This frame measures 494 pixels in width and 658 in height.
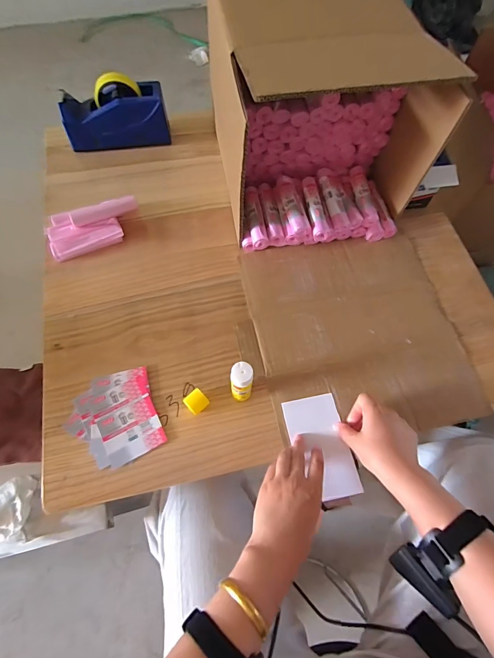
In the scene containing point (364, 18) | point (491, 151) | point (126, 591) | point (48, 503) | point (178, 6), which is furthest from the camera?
point (178, 6)

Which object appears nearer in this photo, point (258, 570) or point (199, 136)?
point (258, 570)

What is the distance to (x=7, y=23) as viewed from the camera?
157.3cm

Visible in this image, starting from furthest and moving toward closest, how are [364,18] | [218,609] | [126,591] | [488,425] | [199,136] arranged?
[488,425] > [126,591] > [199,136] > [364,18] > [218,609]

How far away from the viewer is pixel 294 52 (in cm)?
57.6

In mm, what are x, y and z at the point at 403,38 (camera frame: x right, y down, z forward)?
(229, -425, 515)

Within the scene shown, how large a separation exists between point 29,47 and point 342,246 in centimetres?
191.7

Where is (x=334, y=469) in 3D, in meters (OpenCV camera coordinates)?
(0.122, 0.196, 0.491)

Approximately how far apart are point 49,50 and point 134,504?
2.07 m

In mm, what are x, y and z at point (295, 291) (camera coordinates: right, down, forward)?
(84, -65, 615)

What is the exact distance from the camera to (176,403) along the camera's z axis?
539mm

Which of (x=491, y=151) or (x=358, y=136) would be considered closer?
(x=358, y=136)

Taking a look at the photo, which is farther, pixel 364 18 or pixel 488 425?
pixel 488 425

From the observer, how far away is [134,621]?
89.0 cm

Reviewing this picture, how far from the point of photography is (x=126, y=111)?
676 mm

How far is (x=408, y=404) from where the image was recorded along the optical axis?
542 millimetres

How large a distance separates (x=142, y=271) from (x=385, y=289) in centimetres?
44.4

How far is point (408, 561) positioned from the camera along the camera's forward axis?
38.2 cm

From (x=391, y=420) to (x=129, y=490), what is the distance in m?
0.37

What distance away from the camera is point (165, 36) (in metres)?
1.72

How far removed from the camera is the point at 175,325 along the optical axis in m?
0.59

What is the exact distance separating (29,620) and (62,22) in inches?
90.76

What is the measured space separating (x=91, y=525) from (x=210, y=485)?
18.7 centimetres
